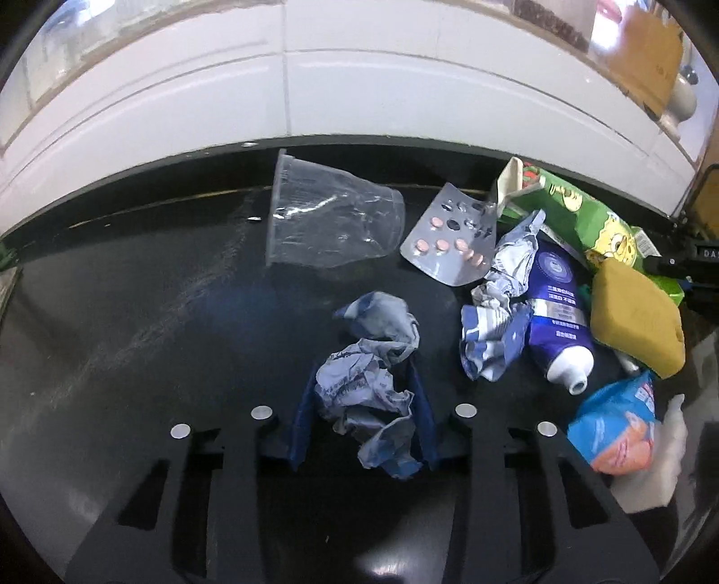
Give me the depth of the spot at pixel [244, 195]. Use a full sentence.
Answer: The estimated depth of the spot at pixel [244, 195] from the camera is 20.6 centimetres.
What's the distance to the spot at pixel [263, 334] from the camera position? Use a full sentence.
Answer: From the lens, the spot at pixel [263, 334] is about 13.9 centimetres away.
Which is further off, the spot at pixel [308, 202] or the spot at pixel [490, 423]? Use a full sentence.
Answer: From the camera's viewpoint, the farther of the spot at pixel [308, 202] and the spot at pixel [490, 423] is the spot at pixel [308, 202].
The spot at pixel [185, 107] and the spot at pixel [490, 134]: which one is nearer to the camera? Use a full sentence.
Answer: The spot at pixel [185, 107] and the spot at pixel [490, 134] differ in depth, and the closer of them is the spot at pixel [185, 107].
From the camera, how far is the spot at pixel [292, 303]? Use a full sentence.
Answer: The spot at pixel [292, 303] is at a depth of 15.1 centimetres.
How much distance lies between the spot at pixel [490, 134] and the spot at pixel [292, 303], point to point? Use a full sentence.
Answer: The spot at pixel [490, 134] and the spot at pixel [292, 303] sit about 21.5 centimetres from each other.
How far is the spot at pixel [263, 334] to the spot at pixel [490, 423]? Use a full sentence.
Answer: The real-world distance between the spot at pixel [263, 334] and the spot at pixel [490, 423] is approximately 11.5 centimetres.
